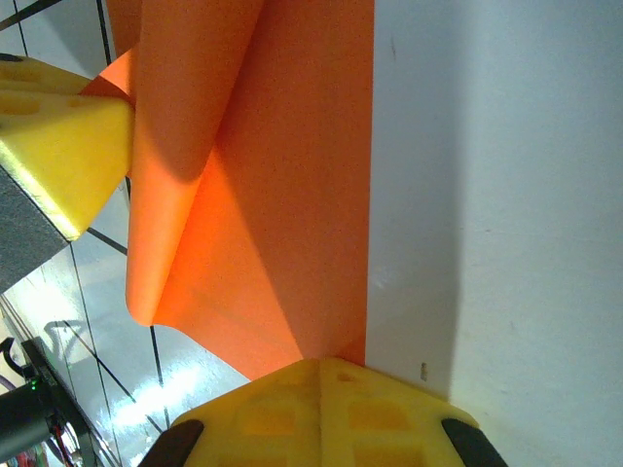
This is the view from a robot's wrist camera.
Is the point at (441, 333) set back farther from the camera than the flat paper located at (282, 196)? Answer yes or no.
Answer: no
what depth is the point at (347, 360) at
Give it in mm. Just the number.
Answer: 88
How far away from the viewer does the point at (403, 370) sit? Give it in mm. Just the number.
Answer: 77
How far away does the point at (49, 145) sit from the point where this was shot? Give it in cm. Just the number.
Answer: 9.2
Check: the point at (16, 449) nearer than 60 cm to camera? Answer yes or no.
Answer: yes
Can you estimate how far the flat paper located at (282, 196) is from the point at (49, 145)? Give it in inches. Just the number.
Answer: 2.3
